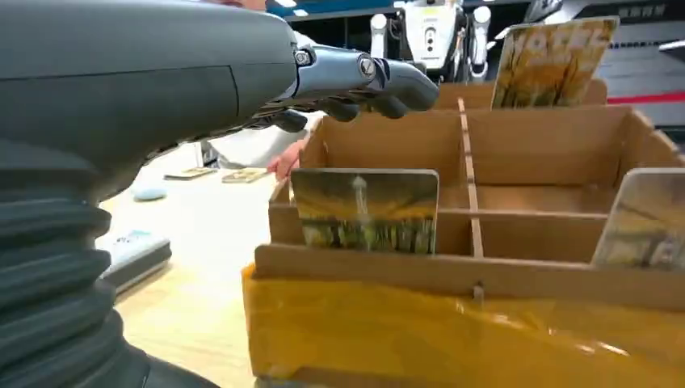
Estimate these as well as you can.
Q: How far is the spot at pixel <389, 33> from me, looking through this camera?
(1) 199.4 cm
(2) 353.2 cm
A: (1) 199.4 cm
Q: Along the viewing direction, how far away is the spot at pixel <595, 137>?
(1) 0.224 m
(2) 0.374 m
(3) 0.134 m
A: (1) 0.224 m
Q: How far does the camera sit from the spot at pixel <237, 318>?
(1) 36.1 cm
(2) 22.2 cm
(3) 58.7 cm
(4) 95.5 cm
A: (2) 22.2 cm
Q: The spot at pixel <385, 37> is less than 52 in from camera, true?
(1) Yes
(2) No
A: (2) No
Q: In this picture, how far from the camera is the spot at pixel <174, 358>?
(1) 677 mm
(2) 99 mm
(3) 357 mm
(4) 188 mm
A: (4) 188 mm
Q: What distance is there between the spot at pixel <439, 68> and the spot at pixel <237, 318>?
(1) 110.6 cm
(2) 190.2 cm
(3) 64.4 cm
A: (2) 190.2 cm
